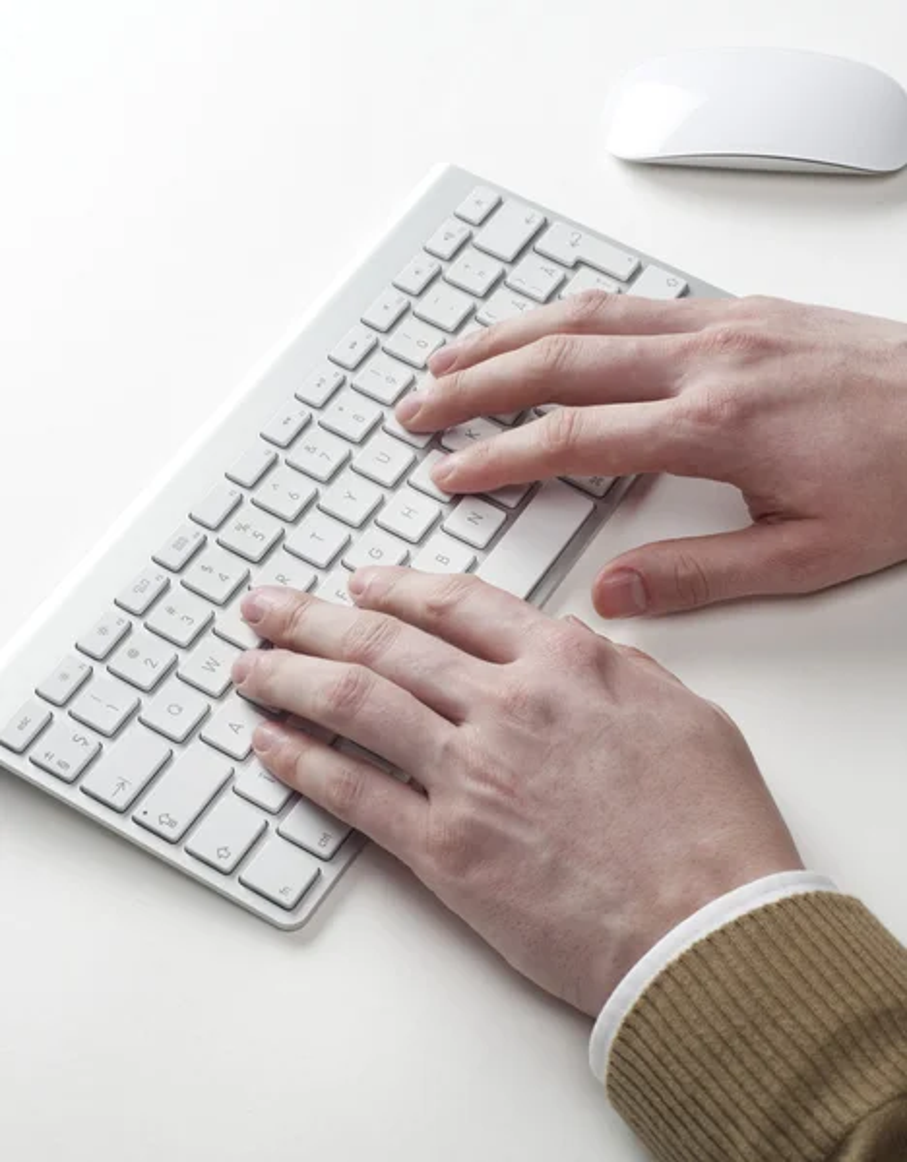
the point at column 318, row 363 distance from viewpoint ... 69.0 centimetres
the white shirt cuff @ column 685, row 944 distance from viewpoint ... 56.9 centimetres
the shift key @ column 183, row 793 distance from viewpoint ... 59.8 centimetres
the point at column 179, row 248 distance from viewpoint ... 74.2 centimetres
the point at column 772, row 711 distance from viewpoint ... 63.1 centimetres
